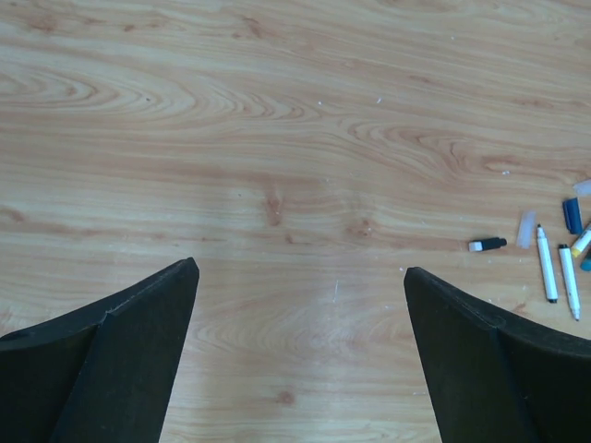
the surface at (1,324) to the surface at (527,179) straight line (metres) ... 0.523
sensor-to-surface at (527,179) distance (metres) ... 0.404
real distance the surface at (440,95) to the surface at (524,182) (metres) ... 0.138
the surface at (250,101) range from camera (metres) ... 0.343
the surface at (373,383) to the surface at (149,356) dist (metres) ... 0.281
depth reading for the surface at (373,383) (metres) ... 0.338
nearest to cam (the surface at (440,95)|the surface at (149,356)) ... surface at (149,356)
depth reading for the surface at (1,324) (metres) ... 0.278
